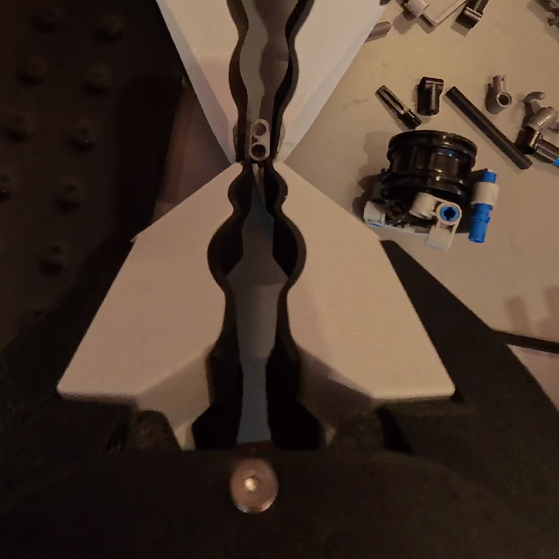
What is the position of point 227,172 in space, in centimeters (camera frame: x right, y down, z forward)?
(-1.6, -3.3, 11.6)

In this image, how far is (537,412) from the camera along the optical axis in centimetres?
6.9

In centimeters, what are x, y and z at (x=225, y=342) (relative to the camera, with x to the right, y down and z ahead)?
(-1.0, 1.0, 7.5)

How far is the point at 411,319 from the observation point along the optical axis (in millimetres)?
80

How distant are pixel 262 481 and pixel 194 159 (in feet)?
0.434

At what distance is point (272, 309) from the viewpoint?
16.8 centimetres

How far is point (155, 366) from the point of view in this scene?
0.070 metres

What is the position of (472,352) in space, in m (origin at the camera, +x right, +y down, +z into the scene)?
(0.033, 0.011, 0.076)

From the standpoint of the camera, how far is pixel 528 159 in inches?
6.76

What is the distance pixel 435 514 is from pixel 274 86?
0.512 ft

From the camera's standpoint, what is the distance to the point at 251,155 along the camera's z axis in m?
0.140

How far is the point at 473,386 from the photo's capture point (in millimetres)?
71

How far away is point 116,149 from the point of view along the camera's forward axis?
0.453 ft

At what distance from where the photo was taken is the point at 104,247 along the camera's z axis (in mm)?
135
